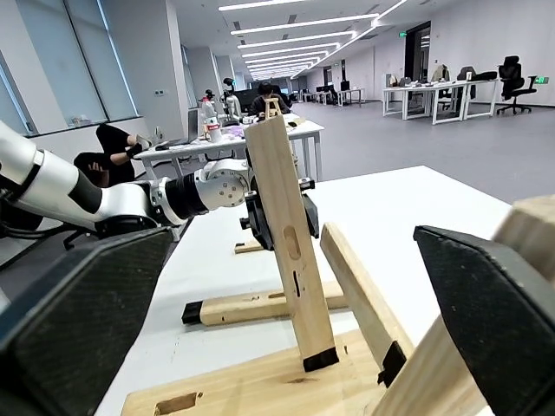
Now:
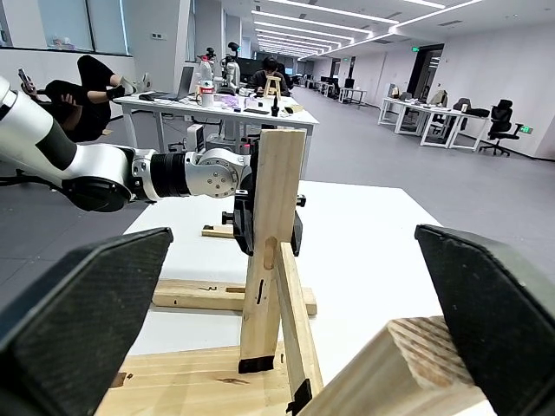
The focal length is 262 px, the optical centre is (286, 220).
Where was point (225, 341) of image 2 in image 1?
[282, 345]
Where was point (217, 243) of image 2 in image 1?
[250, 257]
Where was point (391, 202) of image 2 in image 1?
[416, 181]
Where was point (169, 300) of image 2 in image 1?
[217, 317]
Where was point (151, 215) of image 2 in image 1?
[186, 246]
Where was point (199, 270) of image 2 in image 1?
[240, 285]
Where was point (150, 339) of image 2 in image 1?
[208, 357]
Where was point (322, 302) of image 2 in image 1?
hidden
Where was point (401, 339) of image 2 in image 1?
moved
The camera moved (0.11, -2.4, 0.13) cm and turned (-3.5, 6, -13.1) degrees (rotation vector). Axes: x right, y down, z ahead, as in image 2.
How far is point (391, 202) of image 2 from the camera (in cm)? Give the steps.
Same point in image 1: (416, 181)
Lens distortion: small
With the camera's turn undone = (416, 181) rotated by (3.5, -6, 13.1) degrees = (391, 193)
Parallax in y = 193 - 202 = -9 px, too small to triangulate
Depth by eye ≈ 75.1 cm
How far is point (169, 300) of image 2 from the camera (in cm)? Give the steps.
Same point in image 1: (217, 317)
Lens distortion: small
With the camera's turn undone = (217, 317) rotated by (3.5, -6, 13.1) degrees = (169, 281)
Parallax in y = 281 - 300 = -19 px
Pixels from centre = 281 - 220 = 61 px
Depth = (focal length × move down - pixels from centre × move ahead) / parallax = (262 × (-2.4) - 61 × 0.13) / (-19) = (-628.8 - 7.93) / (-19) = -636.73 / (-19) = 33.5 cm
